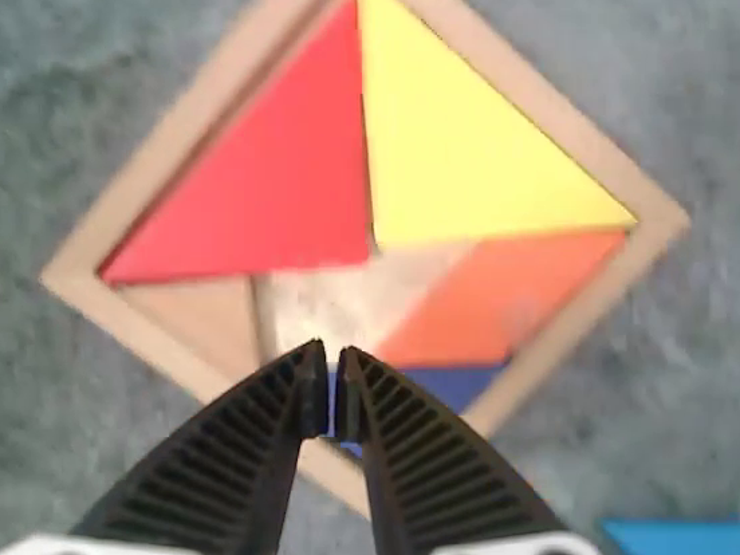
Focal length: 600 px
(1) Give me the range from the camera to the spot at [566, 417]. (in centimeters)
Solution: Roughly 17.9 centimeters from the viewpoint.
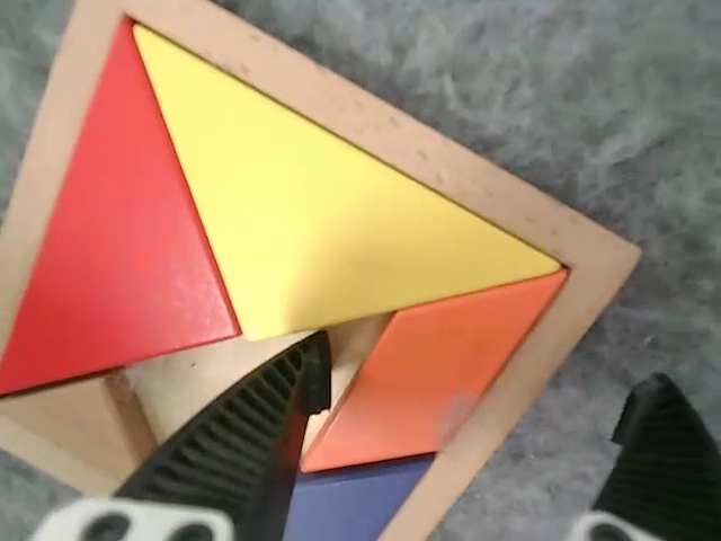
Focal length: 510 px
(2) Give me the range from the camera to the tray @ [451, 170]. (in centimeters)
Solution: Roughly 9.8 centimeters from the viewpoint.
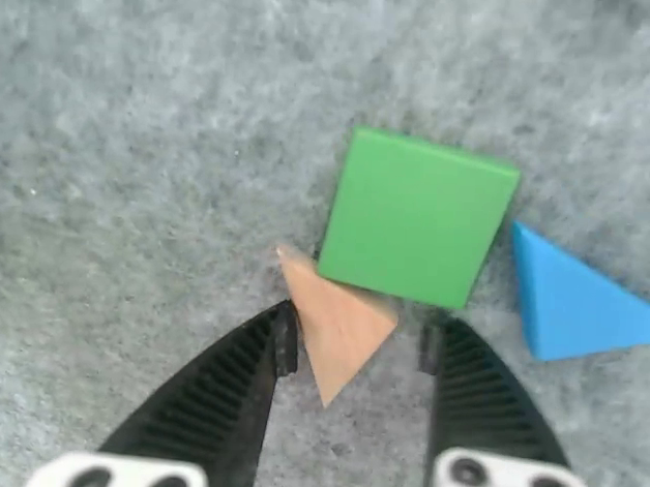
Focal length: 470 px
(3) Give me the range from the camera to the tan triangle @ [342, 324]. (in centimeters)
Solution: Roughly 11.7 centimeters from the viewpoint.
